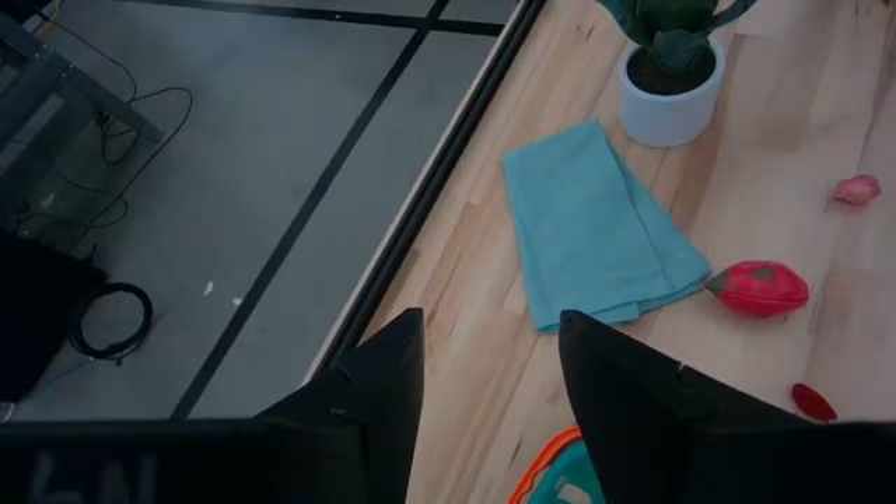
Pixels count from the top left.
To place the light blue cloth at (613, 265) at the small red chilli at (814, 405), which direction across the image would it travel, left or right?
[A] left
[B] right
B
Judging by the photo, is the larger red fruit at (760, 289) more to the left or more to the right than the light blue cloth at (613, 265)?
[A] left
[B] right
B
Is the larger red fruit at (760, 289) too wide relative to a 10 centimetres gripper opening?
[A] Yes
[B] No
B
Regarding the picture, is the larger red fruit at (760, 289) down or up from the small red chilli?
[A] down
[B] up
B
To reach the small red chilli in this image, which way should the light blue cloth at (613, 265) go vertically?
[A] down
[B] up
A
